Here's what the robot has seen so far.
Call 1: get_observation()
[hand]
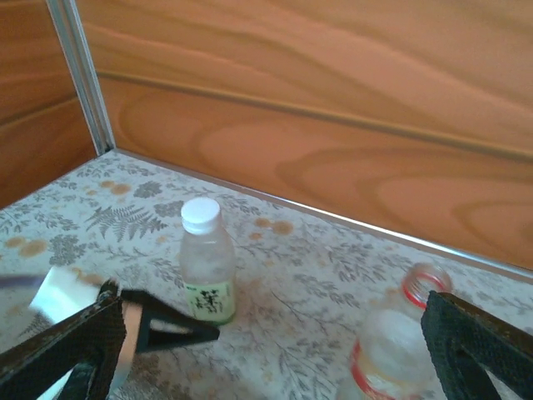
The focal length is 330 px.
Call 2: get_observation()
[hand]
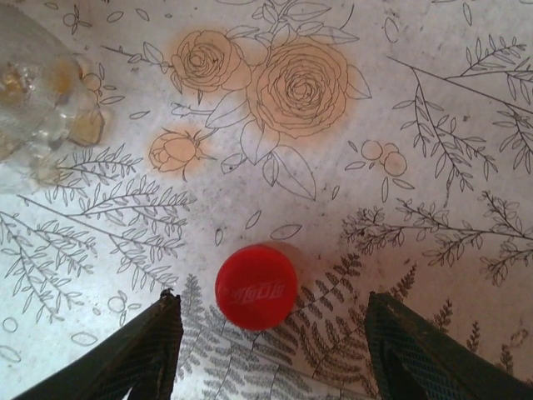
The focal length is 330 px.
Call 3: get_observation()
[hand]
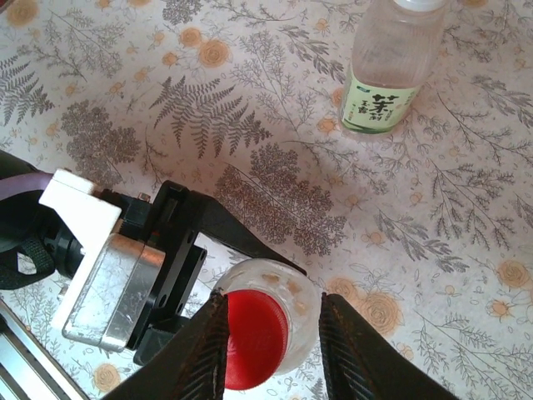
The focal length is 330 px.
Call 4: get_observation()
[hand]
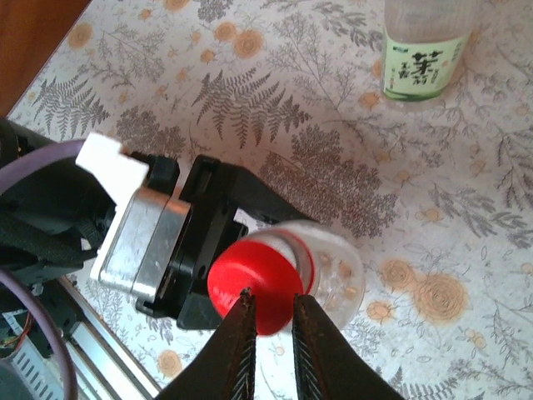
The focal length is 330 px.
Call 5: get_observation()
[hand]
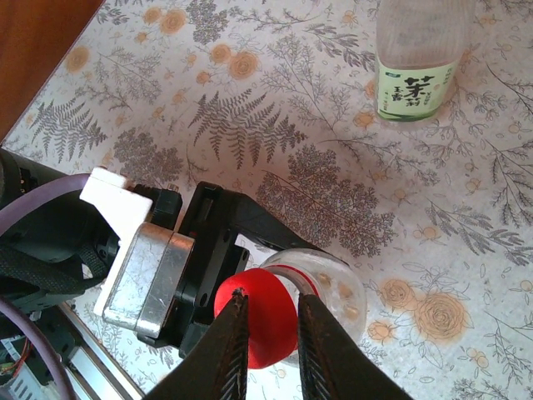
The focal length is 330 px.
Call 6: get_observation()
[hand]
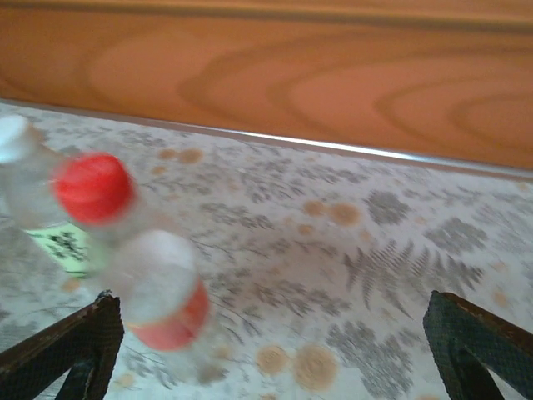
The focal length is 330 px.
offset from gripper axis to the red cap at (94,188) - Left by 7.4 cm / up by 1.7 cm
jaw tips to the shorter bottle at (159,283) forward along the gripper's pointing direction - 6.2 cm
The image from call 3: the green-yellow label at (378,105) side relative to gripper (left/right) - Right
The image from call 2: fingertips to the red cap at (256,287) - 2.0 cm
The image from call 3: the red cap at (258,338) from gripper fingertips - 2.0 cm
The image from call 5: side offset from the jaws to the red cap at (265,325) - Left by 0.3 cm
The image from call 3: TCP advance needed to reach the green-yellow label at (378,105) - 21.8 cm
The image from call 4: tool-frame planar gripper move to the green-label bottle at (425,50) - Right by 11.3 cm / up by 6.5 cm
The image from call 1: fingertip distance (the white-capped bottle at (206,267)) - 26.3 cm
